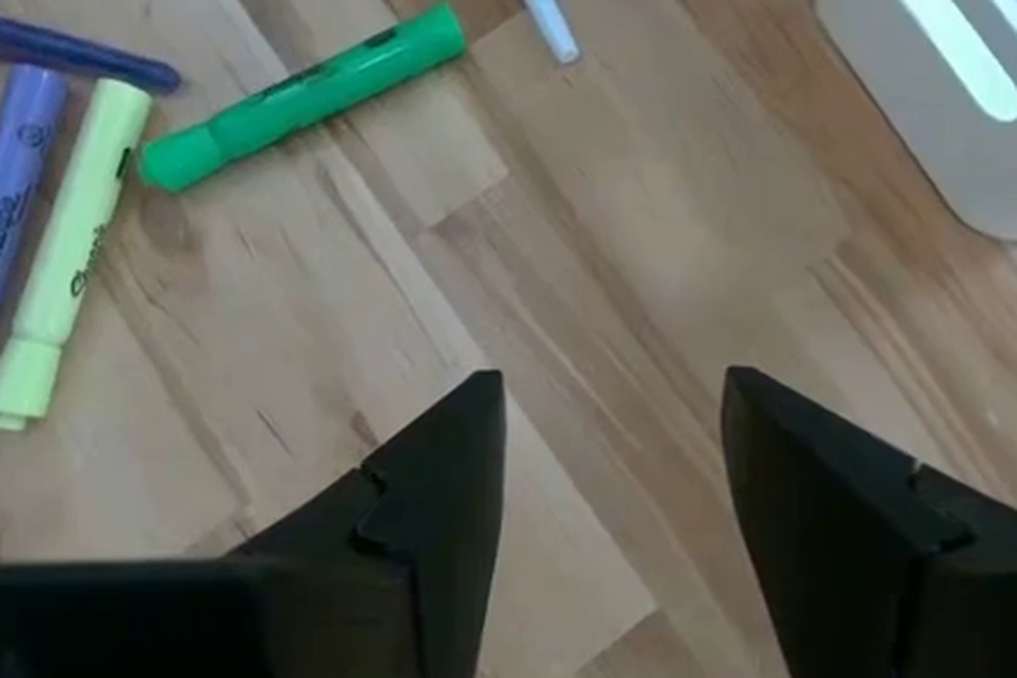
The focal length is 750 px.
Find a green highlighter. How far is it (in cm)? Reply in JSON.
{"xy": [189, 154], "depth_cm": 25.9}
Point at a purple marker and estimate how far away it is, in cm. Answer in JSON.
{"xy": [22, 131], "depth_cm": 26.2}
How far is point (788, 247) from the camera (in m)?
0.259
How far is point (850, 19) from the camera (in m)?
0.257
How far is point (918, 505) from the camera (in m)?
0.066
